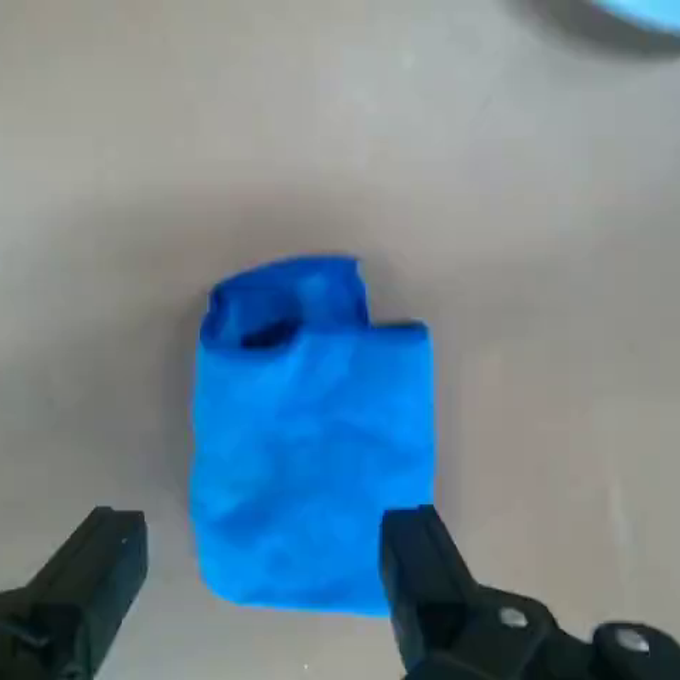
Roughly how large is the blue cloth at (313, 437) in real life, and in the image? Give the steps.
Real size ≈ 16.9 cm
Edge pixels: (308, 609), (319, 256)
Size in the image = √((319 - 308)² + (609 - 256)²) = 353 px
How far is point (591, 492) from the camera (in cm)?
28.8
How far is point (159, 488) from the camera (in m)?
0.281
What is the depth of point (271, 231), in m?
0.240
